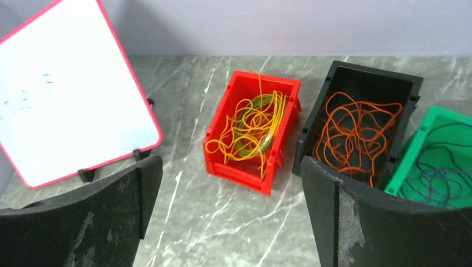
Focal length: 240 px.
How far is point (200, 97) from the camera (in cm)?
52.5
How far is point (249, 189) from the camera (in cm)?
41.7
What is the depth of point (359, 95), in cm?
39.4
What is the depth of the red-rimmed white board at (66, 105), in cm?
44.9
